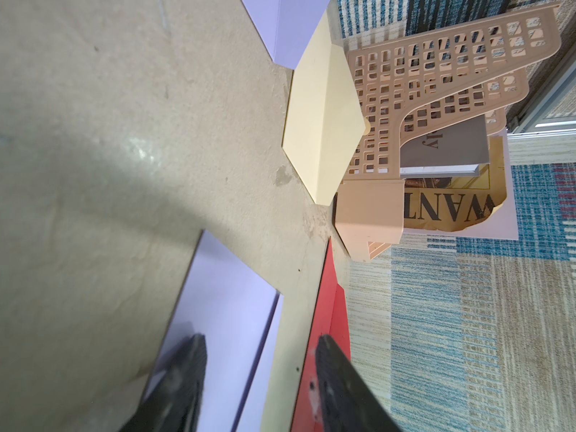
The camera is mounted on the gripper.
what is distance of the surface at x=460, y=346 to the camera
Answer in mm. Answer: The camera is 593mm from the surface at x=460, y=346.
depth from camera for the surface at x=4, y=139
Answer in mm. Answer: Estimated at 40mm.
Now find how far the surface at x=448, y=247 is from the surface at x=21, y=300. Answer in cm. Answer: It comes to 75.7cm.
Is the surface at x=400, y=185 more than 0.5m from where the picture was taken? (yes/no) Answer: no
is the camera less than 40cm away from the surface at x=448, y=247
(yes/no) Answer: no
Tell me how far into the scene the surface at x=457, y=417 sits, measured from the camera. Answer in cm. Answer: Depth: 56.4cm.
